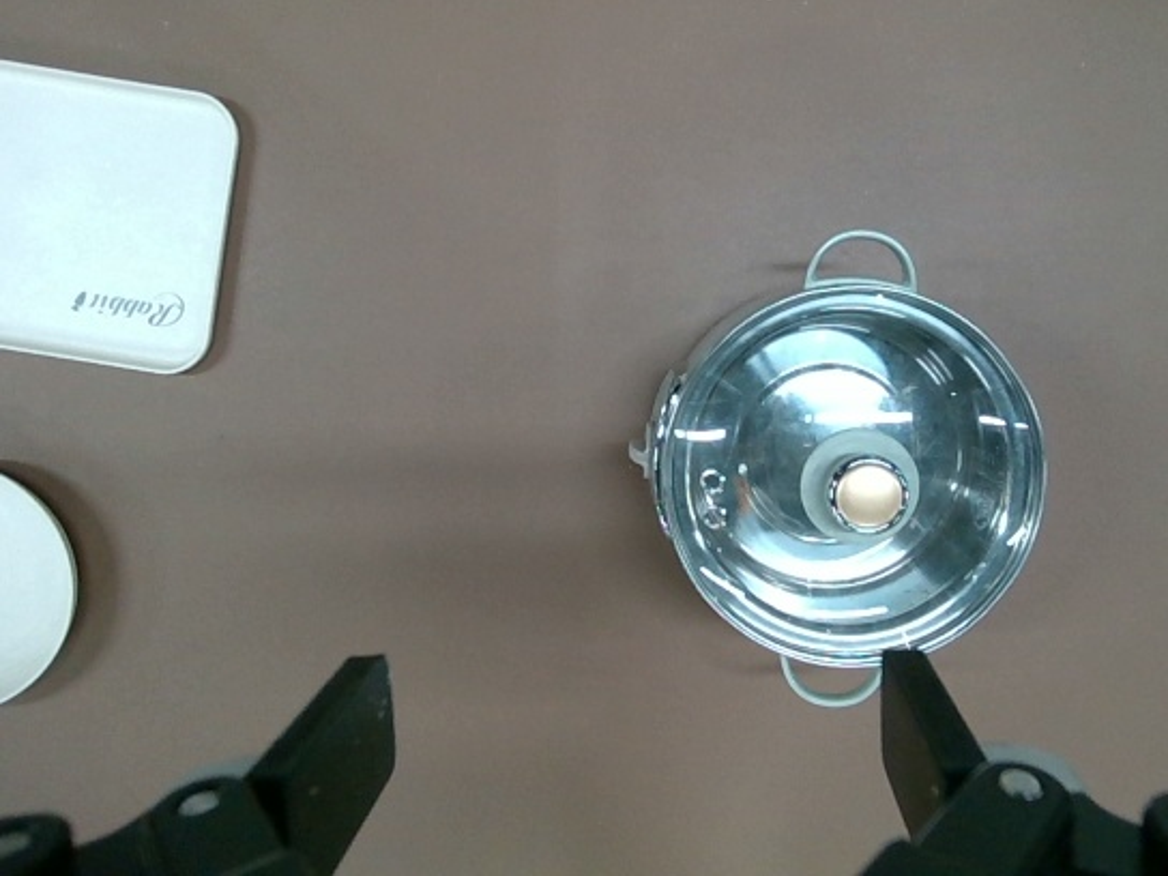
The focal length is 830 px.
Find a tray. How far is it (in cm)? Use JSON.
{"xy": [108, 224], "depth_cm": 64.2}
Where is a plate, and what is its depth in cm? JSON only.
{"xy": [26, 587], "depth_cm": 64.5}
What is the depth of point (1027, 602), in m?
0.652
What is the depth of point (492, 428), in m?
0.651
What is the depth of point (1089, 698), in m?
0.654
